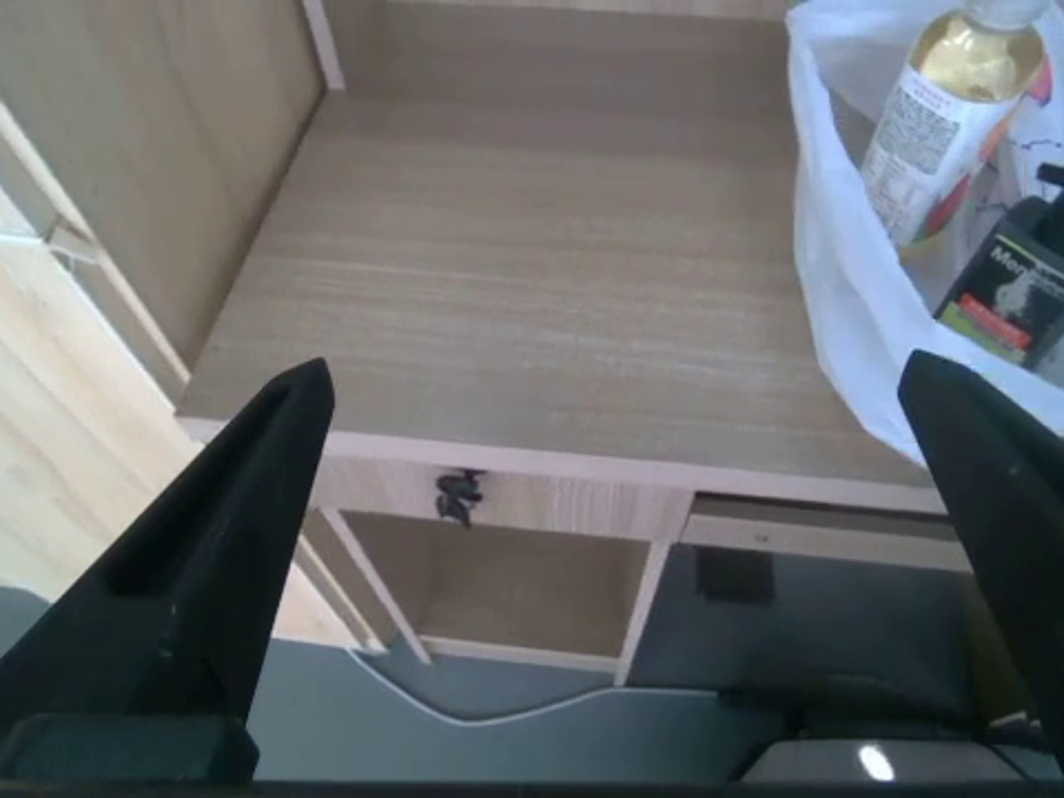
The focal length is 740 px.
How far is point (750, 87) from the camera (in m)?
0.615
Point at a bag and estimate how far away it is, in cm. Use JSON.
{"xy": [852, 34], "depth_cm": 49.0}
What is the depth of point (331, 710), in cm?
100.8
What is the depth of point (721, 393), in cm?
44.0
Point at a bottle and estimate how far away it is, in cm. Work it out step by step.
Pixel: (976, 56)
Endpoints: (897, 80), (1000, 138)
Size in pixels = √((1000 − 897)² + (138 − 80)²) = 118 px
True size ≈ 6.8 cm
Distance from the camera = focal length × true size / size in pixels = 740 × 6.8 / 118 = 42.6 cm
